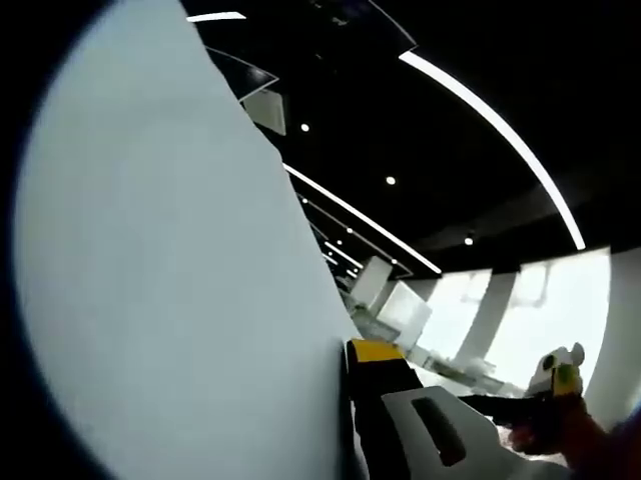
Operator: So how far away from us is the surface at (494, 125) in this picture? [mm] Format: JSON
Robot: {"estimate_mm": 1168}
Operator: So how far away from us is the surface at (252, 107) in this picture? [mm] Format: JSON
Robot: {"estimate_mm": 2698}
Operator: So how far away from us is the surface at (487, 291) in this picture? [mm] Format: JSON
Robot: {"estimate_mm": 2898}
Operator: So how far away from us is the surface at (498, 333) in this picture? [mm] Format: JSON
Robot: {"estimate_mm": 2200}
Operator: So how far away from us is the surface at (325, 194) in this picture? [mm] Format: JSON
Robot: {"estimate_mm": 4587}
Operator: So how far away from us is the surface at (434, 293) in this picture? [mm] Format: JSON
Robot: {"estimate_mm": 4554}
